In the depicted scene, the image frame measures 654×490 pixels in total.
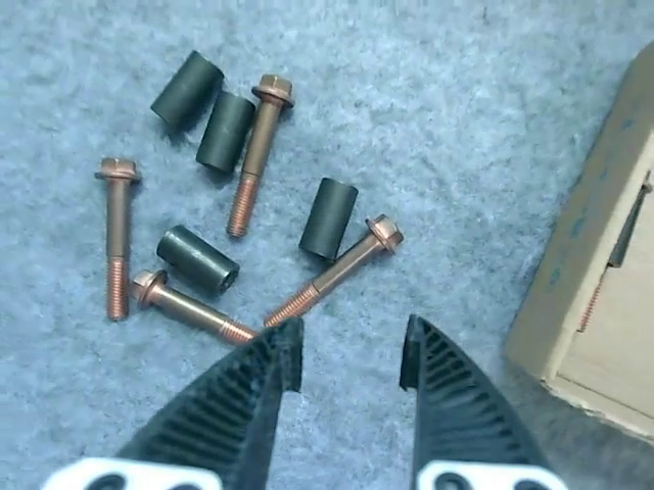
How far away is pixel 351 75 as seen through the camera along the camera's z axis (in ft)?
0.72

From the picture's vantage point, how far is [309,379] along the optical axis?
0.707 feet

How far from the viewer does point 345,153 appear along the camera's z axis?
0.22m

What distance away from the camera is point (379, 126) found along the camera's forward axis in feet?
0.71

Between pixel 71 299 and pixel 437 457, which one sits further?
pixel 71 299

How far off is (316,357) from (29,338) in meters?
0.14

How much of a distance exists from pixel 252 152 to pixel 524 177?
125 mm

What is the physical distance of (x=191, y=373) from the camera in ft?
0.72

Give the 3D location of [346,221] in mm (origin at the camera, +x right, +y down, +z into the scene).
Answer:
(4, -11, 207)

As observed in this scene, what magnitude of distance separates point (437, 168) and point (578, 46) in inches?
3.39

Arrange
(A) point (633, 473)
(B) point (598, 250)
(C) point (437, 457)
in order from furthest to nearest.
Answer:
(A) point (633, 473), (B) point (598, 250), (C) point (437, 457)

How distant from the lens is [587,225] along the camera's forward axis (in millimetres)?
176

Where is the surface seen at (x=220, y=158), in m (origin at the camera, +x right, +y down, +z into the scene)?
(-0.053, -0.039, 0.207)

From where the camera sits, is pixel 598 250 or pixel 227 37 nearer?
pixel 598 250

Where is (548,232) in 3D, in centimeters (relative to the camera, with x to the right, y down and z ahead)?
(9.5, -0.6, 21.1)

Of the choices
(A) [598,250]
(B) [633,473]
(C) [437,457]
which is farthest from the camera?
(B) [633,473]

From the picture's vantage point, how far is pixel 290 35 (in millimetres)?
222

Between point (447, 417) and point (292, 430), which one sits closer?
point (447, 417)

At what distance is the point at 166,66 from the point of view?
8.90 inches

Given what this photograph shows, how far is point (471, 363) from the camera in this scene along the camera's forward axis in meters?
0.11

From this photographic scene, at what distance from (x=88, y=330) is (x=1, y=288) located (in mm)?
50

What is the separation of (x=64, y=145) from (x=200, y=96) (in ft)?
0.25

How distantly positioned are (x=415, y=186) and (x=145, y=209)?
130 millimetres
